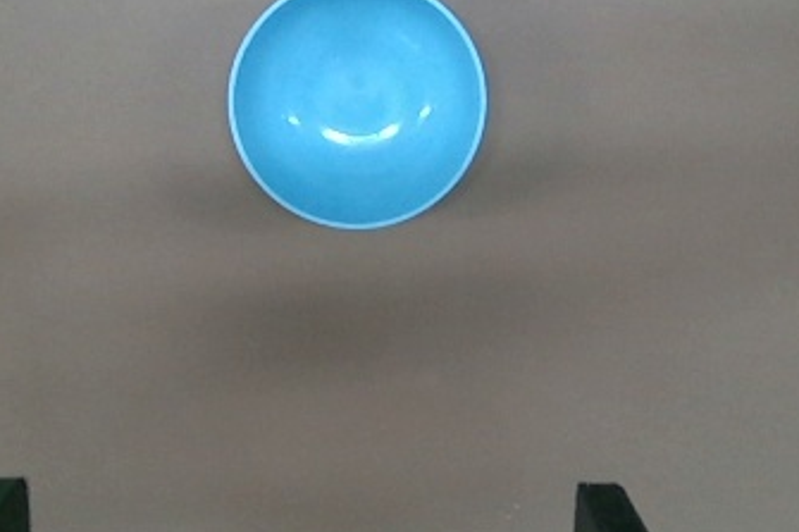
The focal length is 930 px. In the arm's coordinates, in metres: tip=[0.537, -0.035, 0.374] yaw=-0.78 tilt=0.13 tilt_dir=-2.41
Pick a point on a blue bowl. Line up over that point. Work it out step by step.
Blue bowl: pixel (354, 77)
Spot straight below the gripper: (351, 124)
Error right in the picture ≈ 0.002 m
Error up in the picture ≈ 0.026 m
Picture right, in the arm's axes = (cos(yaw), sin(yaw)) = (cos(-0.78), sin(-0.78)) = (0.711, -0.703)
Picture up, in the arm's axes = (-sin(yaw), cos(yaw)) = (0.703, 0.711)
Move = error right · picture right + error up · picture up = 0.002 · (0.711, -0.703) + 0.026 · (0.703, 0.711) = (0.020, 0.017) m
New position = tip + move = (0.537, -0.035) + (0.020, 0.017) = (0.557, -0.018) m
Length of the move = √(0.020² + 0.017²) = 0.026 m
Lined up already (within 0.02 m)? 0.026 ≥ 0.02, so no
